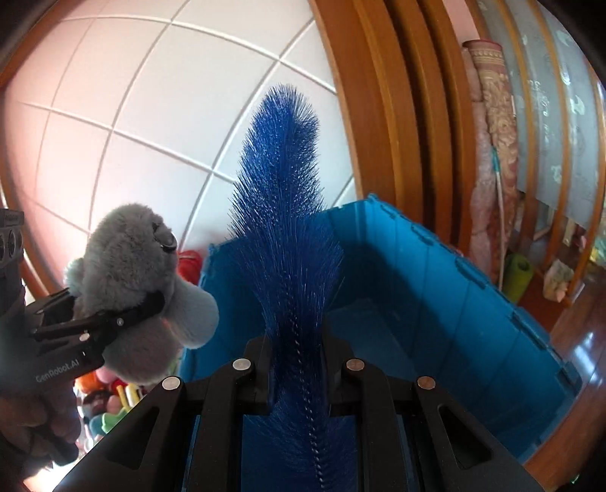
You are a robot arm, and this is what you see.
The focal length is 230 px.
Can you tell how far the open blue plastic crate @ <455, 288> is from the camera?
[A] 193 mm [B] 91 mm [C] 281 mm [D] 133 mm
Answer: C
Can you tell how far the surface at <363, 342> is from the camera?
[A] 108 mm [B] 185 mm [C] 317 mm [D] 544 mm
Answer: D
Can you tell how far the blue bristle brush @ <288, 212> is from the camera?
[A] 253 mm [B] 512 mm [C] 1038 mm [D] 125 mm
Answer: D
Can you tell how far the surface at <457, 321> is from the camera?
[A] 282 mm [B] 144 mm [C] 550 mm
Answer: A
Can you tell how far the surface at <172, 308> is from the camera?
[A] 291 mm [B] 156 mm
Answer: B
